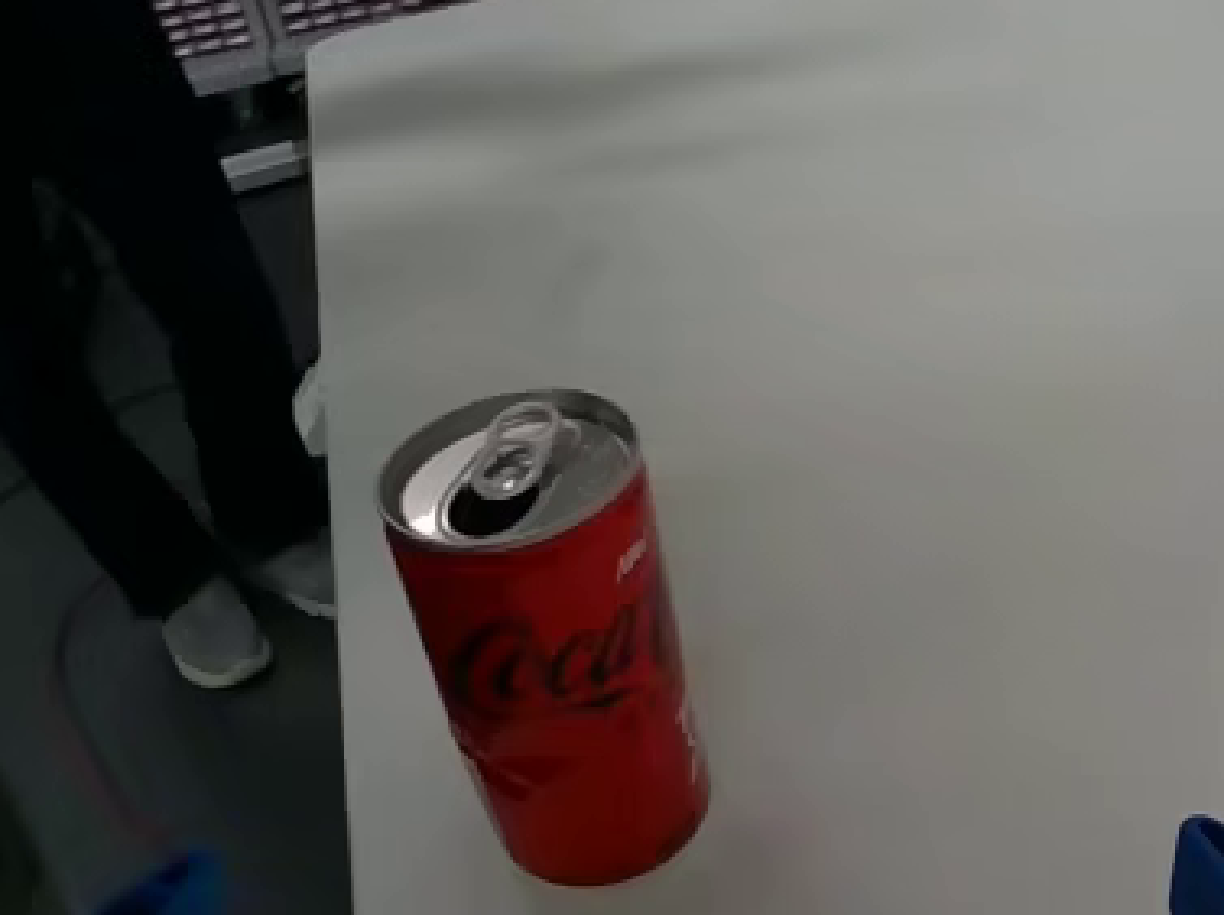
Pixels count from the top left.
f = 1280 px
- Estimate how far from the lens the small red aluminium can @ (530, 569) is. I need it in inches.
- 9.1 inches
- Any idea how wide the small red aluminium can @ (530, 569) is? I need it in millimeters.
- 49 millimeters
